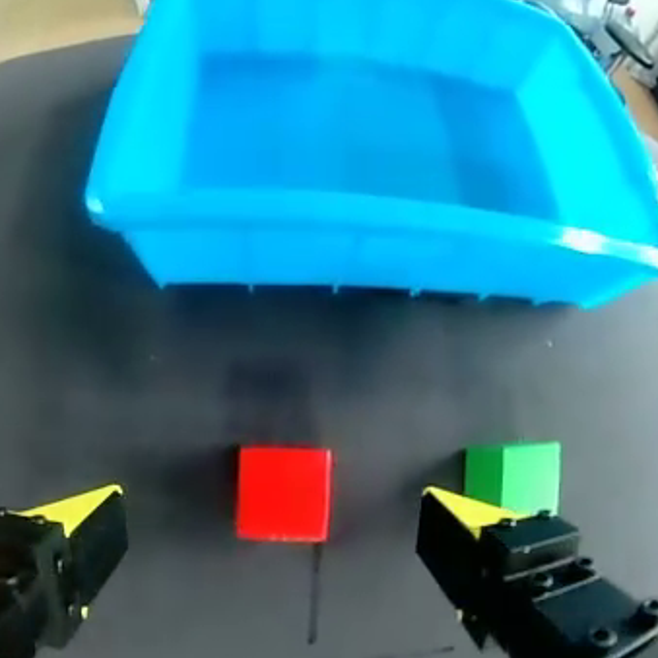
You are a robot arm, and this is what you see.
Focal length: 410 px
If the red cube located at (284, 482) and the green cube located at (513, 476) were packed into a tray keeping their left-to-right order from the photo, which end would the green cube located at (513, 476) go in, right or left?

right

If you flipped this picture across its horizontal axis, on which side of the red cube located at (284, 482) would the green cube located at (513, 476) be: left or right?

right

